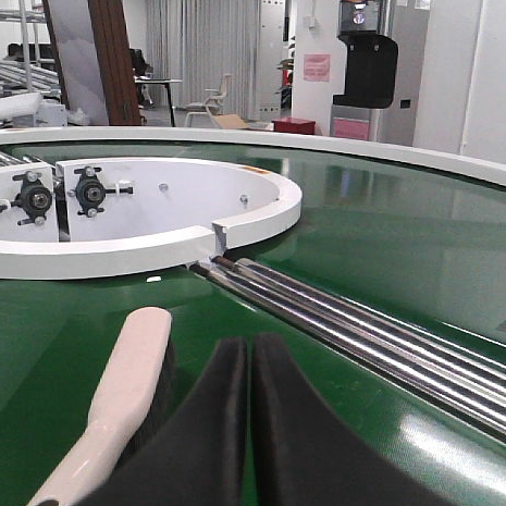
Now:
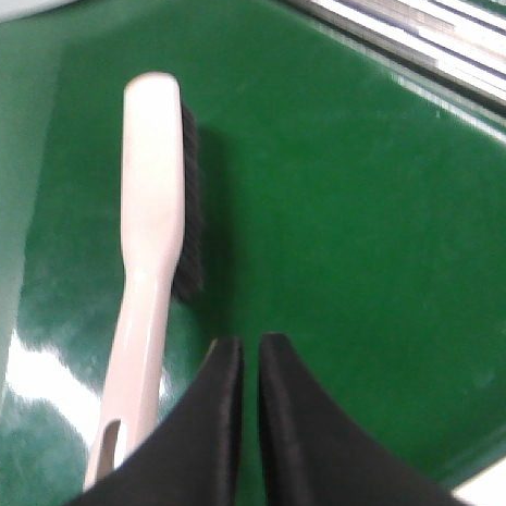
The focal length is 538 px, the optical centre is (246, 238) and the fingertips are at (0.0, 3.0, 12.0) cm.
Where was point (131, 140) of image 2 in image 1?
[122, 341]
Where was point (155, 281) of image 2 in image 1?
[114, 427]
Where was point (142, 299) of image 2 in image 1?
[97, 437]
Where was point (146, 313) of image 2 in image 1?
[99, 445]
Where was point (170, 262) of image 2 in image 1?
[132, 419]
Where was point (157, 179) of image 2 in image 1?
[137, 364]
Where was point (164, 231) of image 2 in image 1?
[134, 398]
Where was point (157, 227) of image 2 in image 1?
[128, 395]
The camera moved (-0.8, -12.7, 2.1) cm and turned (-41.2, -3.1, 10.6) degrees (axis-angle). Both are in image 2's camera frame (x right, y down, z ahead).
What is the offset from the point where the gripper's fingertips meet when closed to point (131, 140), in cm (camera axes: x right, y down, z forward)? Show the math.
Same point in image 1: (122, 341)
Lens distortion: small
With the camera's turn undone = (122, 341) rotated by (41.2, 3.1, -10.6) degrees = (124, -50)
Disparity in y = -50 - 140 = -190 px
Pixels from centre = -50 - 238 = -288 px
Depth = (focal length * move down - pixels from centre * move ahead) / disparity = (538 * (-12.7) - (-288) * 2.1) / (-190) = (-6832.6 - (-604.8)) / (-190) = -6227.8 / (-190) = 32.8 cm
Right of the camera = (x - centre x) * depth / focal length = (131 - 246) * 32.8 / 538 = -7.0 cm
Down from the camera = (y - centre y) * depth / focal length = (140 - 238) * 32.8 / 538 = -6.0 cm
From the fingertips = (right, down, depth) - fingertips = (-7.0, -6.0, 32.8) - (0.0, 3.0, 12.0) = (-7.0, -9.0, 20.8) cm
Between the fingers? no
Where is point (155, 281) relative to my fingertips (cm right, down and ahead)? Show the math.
Same point in image 1: (114, 427)
Lens distortion: small
With the camera's turn undone = (114, 427) rotated by (41.2, 3.1, -10.6) degrees = (145, 44)
Disparity in y = 44 - 281 = -237 px
Pixels from centre = 44 - 238 = -194 px
Depth = (focal length * move down - pixels from centre * move ahead) / disparity = (538 * (-12.7) - (-194) * 2.1) / (-237) = (-6832.6 - (-407.4)) / (-237) = -6425.2 / (-237) = 27.1 cm
Right of the camera = (x - centre x) * depth / focal length = (155 - 246) * 27.1 / 538 = -4.6 cm
Down from the camera = (y - centre y) * depth / focal length = (281 - 238) * 27.1 / 538 = 2.2 cm
From the fingertips = (right, down, depth) - fingertips = (-4.6, 2.2, 27.1) - (0.0, 3.0, 12.0) = (-4.6, -0.8, 15.1) cm
Between the fingers? no
